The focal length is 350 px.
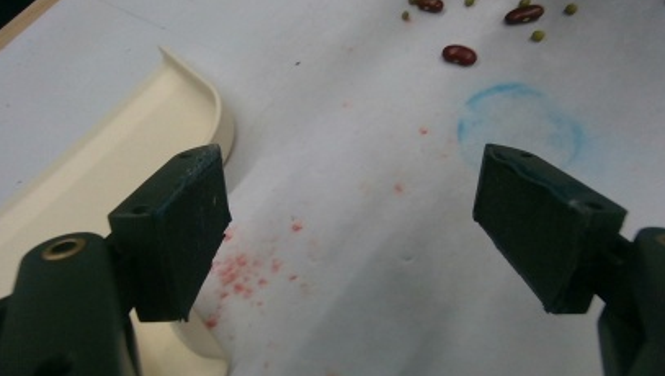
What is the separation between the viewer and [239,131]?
0.18 m

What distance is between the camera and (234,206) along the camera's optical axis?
162 mm

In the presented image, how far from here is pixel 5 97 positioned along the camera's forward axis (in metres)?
0.26

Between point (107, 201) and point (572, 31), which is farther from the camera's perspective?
point (107, 201)

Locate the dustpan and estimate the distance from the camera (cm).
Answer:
(110, 147), 20.2 cm

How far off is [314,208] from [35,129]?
213 millimetres

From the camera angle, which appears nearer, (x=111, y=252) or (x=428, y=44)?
(x=111, y=252)

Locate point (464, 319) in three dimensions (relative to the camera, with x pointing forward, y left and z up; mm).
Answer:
(117, -44, -44)

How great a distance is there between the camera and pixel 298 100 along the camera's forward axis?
0.18 metres

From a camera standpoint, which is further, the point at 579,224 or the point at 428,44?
the point at 428,44

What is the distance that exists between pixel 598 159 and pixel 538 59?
53 mm

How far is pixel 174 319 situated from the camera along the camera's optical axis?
7.5cm

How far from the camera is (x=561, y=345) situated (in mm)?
108

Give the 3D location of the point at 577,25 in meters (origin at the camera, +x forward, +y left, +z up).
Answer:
(0.158, -0.110, 0.073)

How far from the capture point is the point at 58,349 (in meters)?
0.05

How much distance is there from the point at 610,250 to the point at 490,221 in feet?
0.09

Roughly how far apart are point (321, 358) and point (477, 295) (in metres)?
0.06

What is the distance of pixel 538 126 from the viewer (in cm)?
14.1
